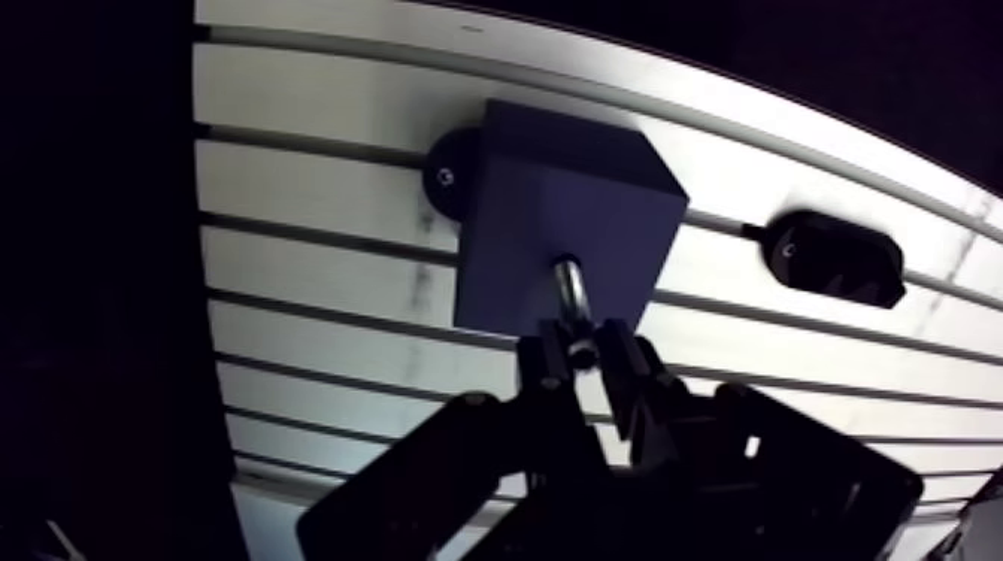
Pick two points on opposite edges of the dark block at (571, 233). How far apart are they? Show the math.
Actual span ≈ 7.4 cm
Edges: (471, 212), (665, 253)
Apparent span = sqrt((665 - 471)^2 + (253 - 212)^2) = 198 px
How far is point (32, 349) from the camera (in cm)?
34.5
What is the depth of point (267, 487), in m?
0.405
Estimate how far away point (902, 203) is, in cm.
26.5
